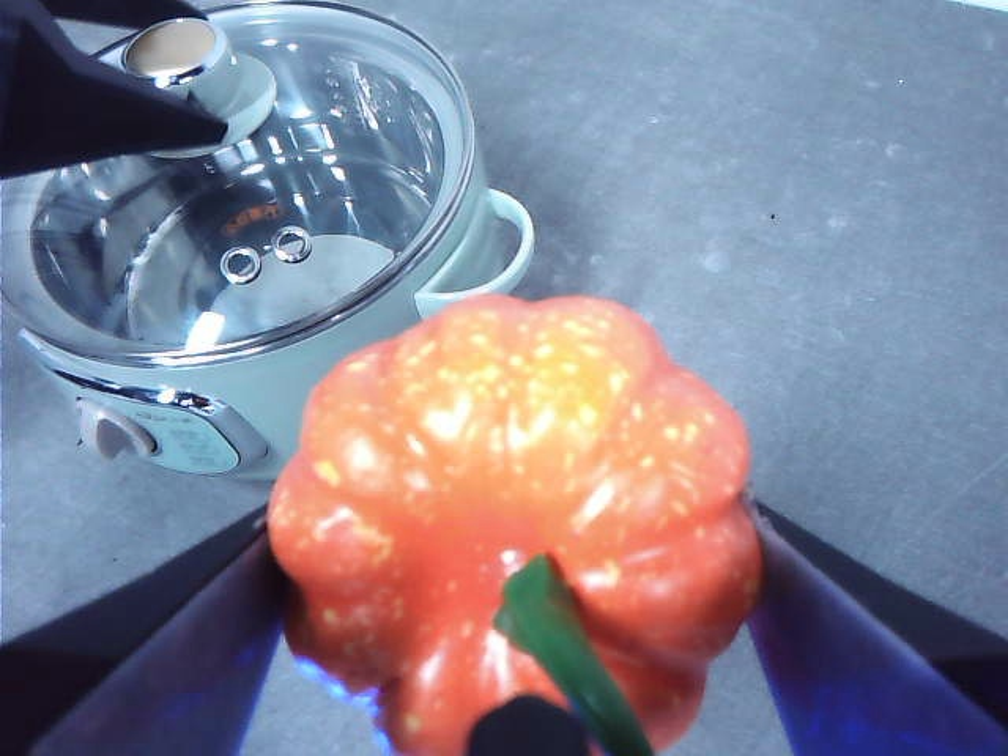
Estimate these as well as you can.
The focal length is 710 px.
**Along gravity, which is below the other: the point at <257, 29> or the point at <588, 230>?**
The point at <588, 230>

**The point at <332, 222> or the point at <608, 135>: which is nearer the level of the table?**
The point at <608, 135>

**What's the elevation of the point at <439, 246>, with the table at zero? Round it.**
Roughly 13 cm

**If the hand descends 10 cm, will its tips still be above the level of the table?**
Yes

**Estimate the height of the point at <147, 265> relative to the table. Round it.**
Roughly 5 cm

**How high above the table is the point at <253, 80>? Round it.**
Roughly 17 cm

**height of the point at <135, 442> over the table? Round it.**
Roughly 8 cm

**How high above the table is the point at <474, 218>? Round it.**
Roughly 12 cm

